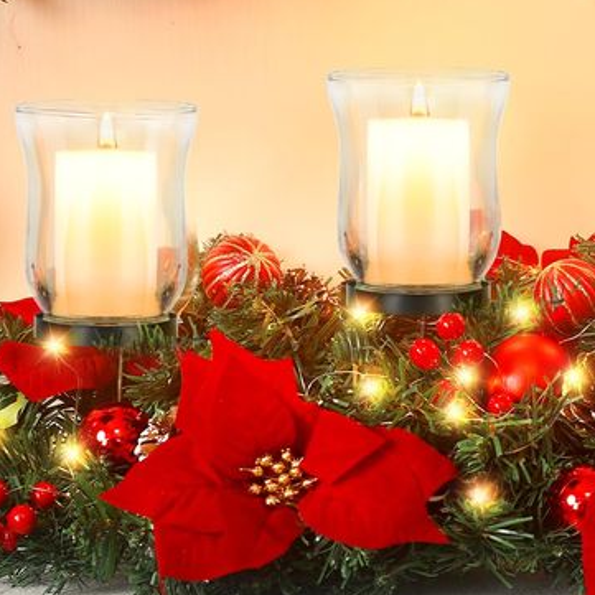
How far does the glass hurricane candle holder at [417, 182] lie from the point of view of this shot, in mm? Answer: Maybe 1143mm.
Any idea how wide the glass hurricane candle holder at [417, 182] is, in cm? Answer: Somewhere near 9.0cm.
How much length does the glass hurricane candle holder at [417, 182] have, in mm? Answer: It comes to about 136mm.
